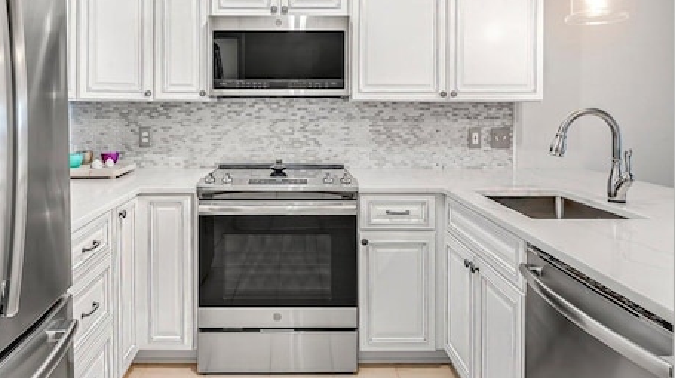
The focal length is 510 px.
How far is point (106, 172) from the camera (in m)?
2.650
